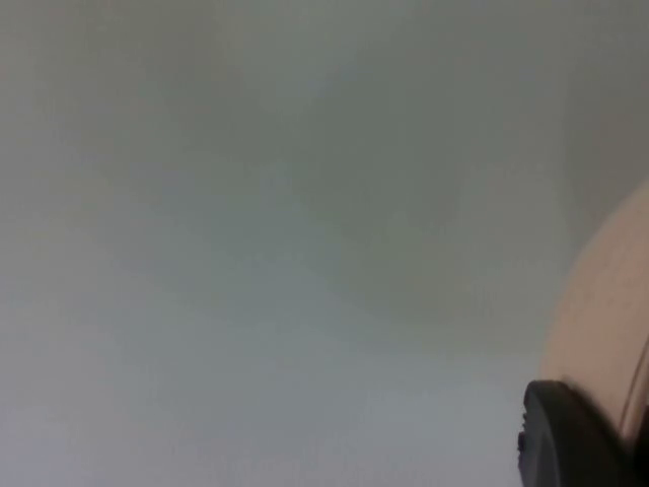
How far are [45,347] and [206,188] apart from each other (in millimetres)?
85

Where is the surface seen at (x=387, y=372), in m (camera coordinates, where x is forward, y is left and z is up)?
(0.245, -0.023, -0.047)

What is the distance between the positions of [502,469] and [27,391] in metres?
0.19

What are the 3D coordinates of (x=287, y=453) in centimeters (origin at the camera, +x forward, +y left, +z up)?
(24.8, 1.6, -7.9)

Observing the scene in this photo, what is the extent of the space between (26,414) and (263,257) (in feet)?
0.35

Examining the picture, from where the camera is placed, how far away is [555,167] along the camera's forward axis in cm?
23.5

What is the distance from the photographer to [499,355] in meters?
0.25

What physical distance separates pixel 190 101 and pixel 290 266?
6.9cm

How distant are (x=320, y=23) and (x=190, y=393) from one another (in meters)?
0.14

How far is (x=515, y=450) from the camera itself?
25.5cm

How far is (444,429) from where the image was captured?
0.25 metres

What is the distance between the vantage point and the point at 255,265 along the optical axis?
0.23 meters

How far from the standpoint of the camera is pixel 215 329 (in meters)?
0.24

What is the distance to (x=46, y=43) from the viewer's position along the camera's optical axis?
21.5 centimetres

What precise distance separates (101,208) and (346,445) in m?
0.13

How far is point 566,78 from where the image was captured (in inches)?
9.05

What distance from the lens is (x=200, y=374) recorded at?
9.44 inches

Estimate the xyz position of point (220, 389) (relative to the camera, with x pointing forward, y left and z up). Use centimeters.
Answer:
(24.1, 4.2, -5.2)
